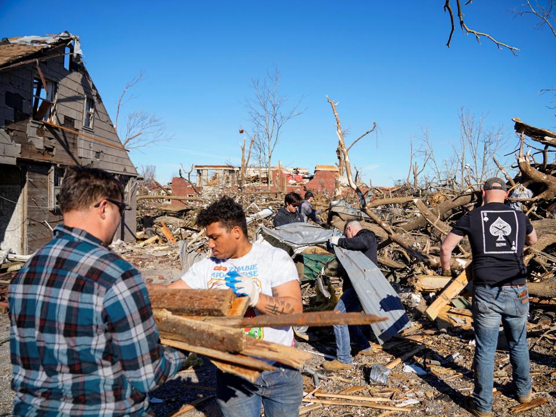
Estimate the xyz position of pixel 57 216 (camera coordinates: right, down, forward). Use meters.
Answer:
(-7.33, 0.26, 12.55)

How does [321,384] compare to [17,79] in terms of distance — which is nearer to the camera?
[321,384]

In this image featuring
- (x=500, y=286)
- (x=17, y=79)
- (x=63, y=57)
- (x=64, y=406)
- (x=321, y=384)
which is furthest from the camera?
(x=63, y=57)

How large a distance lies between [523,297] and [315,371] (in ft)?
8.17

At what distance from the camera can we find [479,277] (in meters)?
3.64

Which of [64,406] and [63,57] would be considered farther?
[63,57]

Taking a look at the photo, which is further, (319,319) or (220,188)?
(220,188)

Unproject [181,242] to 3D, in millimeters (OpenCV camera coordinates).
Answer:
(-2847, 1000, 11172)

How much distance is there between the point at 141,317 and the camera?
150cm

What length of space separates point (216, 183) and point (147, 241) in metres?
12.9

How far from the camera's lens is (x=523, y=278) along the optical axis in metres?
3.59

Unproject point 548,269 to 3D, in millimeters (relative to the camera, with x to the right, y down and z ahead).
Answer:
(4730, 1070, 6625)

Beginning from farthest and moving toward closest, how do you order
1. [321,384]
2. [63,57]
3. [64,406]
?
[63,57], [321,384], [64,406]

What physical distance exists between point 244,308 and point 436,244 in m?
8.33

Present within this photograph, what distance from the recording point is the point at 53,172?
40.0 ft

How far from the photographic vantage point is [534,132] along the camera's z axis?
783cm

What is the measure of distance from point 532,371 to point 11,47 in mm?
14814

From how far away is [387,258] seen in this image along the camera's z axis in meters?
8.26

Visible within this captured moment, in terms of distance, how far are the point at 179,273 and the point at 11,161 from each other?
18.1 ft

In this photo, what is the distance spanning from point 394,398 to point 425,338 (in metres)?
1.89

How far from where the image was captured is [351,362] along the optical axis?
193 inches

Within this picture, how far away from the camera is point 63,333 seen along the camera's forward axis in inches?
56.1

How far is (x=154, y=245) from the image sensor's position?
610 inches
